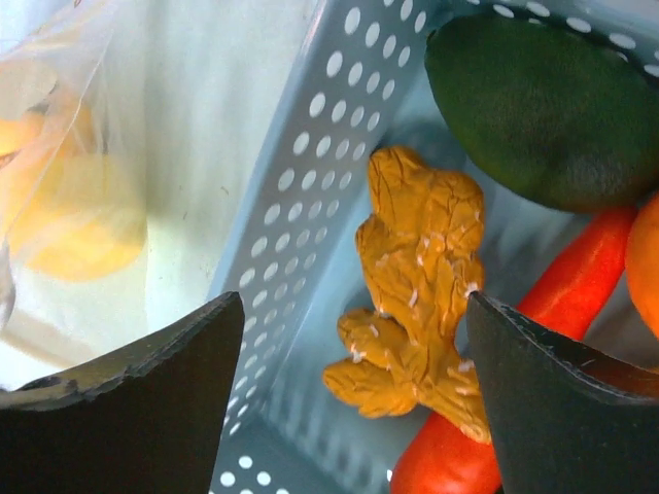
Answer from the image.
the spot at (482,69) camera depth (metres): 0.15
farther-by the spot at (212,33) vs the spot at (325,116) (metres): 0.09
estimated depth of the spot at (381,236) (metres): 0.20
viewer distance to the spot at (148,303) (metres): 0.32
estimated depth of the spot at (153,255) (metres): 0.31
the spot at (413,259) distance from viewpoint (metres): 0.19
